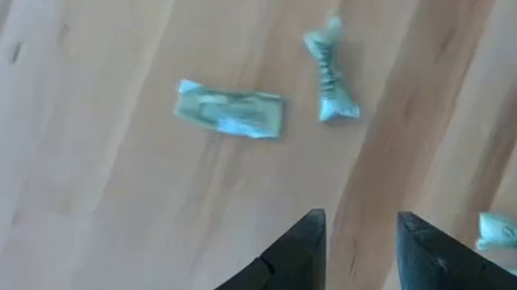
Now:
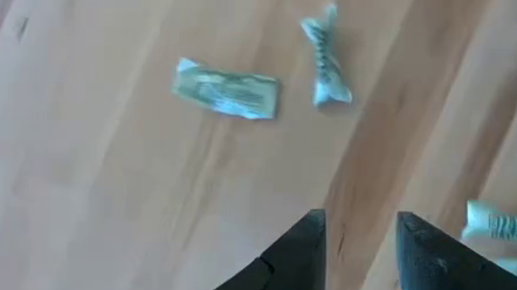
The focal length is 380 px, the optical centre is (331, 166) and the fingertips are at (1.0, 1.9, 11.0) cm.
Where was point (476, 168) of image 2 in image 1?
[487, 178]
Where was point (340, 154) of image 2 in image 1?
[349, 170]
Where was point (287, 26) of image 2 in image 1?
[289, 42]
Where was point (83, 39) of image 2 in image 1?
[79, 64]
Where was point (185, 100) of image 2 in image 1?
[188, 122]
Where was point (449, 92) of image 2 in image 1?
[457, 102]
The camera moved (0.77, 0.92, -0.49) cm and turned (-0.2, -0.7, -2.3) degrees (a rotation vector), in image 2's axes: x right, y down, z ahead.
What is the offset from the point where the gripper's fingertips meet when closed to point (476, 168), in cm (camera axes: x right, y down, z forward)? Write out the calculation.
Match in image 1: (487, 178)
Lens distortion: small
Without the rotation = (487, 178) rotated by (0.2, 0.7, 2.3) degrees = (492, 183)
Disparity in x = 492 - 476 = 16 px
Pixels from centre = 492 - 331 = 161 px
Depth = (focal length × move right - pixels from centre × move ahead) / disparity = (380 × 0.77 - 161 × (-0.49)) / 16 = (292.6 - (-78.89)) / 16 = 371.49 / 16 = 23.2 cm
Right of the camera = (x - centre x) × depth / focal length = (476 - 331) × 23.2 / 380 = 8.9 cm
Down from the camera = (y - centre y) × depth / focal length = (168 - 166) × 23.2 / 380 = 0.1 cm
Offset = (right, down, depth) - fingertips = (8.9, 0.1, 23.2) - (1.0, 1.9, 11.0) = (7.9, -1.8, 12.2) cm
Is that point where the fingertips would close? no
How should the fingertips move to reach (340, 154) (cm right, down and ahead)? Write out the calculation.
Match in image 1: (349, 170)
Lens distortion: small
Without the rotation = (349, 170) rotated by (0.2, 0.7, 2.3) degrees = (354, 169)
Disparity in y = 169 - 154 = 15 px
Pixels from centre = 169 - 166 = 3 px
Depth = (focal length × move down - pixels from centre × move ahead) / disparity = (380 × 0.92 - 3 × (-0.49)) / 15 = (349.6 - (-1.47)) / 15 = 351.07 / 15 = 23.4 cm
Right of the camera = (x - centre x) × depth / focal length = (340 - 331) × 23.4 / 380 = 0.6 cm
Down from the camera = (y - centre y) × depth / focal length = (154 - 166) × 23.4 / 380 = -0.7 cm
Offset = (right, down, depth) - fingertips = (0.6, -0.7, 23.4) - (1.0, 1.9, 11.0) = (-0.4, -2.6, 12.4) cm
Is that point where the fingertips would close? no
